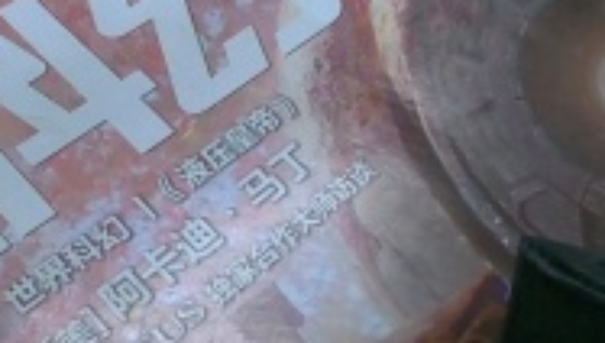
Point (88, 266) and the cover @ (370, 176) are 1.9in apart.
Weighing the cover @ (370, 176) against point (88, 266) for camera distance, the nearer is point (88, 266).
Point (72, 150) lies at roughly 4.4in from the camera.
